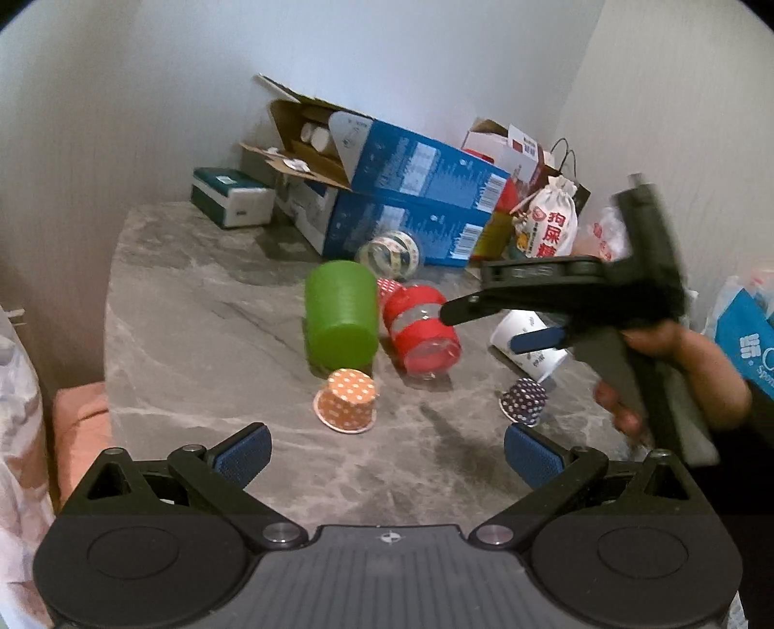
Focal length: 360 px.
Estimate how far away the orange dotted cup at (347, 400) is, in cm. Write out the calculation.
True size ≈ 4.8 cm
Edges: (335, 430), (359, 371)
Size in the image = √((359 − 335)² + (430 − 371)²) = 64 px
Depth = focal length × true size ÷ size in the image = 360 × 4.8 ÷ 64 = 27.0 cm
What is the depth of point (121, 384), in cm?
21.4
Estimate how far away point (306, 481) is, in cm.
21.5
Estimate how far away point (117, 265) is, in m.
0.319
